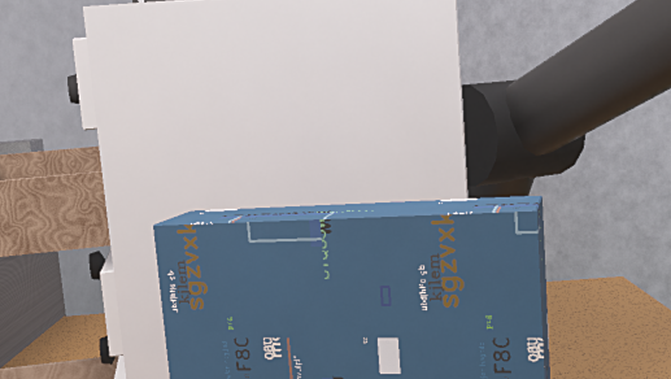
more distant of the point at [55, 210] / the point at [94, 323] - The point at [94, 323].
est. distance the point at [379, 329] to the point at [336, 271] - 3.7cm.
the point at [265, 313] depth value - 49.4cm.
the point at [170, 360] depth from viewpoint - 51.3cm.
the point at [444, 231] depth estimate - 46.3cm.
real distance the point at [444, 231] to the point at [94, 323] - 117.9cm.
